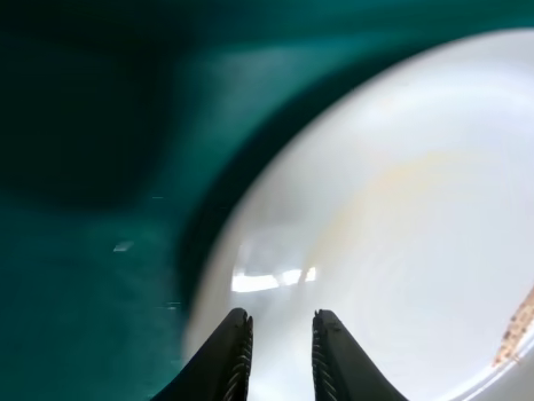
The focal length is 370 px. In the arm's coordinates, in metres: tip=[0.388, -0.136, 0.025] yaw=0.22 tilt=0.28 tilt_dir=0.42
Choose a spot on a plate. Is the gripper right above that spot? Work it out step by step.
Plate: pixel (453, 219)
Going straight down, the gripper lands at: (254, 263)
Offset right in the image ≈ 0.075 m
Offset up in the image ≈ 0.007 m
Image right, in the arm's axes = (cos(yaw), sin(yaw)) = (cos(0.22), sin(0.22)) = (0.976, 0.218)
Image up, in the arm's axes = (-sin(yaw), cos(yaw)) = (-0.218, 0.976)
Move = offset right × image right + offset up × image up = 0.075 × (0.976, 0.218) + 0.007 × (-0.218, 0.976) = (0.072, 0.023) m
Target = tip + move = (0.388, -0.136) + (0.072, 0.023) = (0.460, -0.113) m
Distance to move = √(0.072² + 0.023²) = 0.076 m
Lined up (within 0.02 m)? 0.076 ≥ 0.02, so no
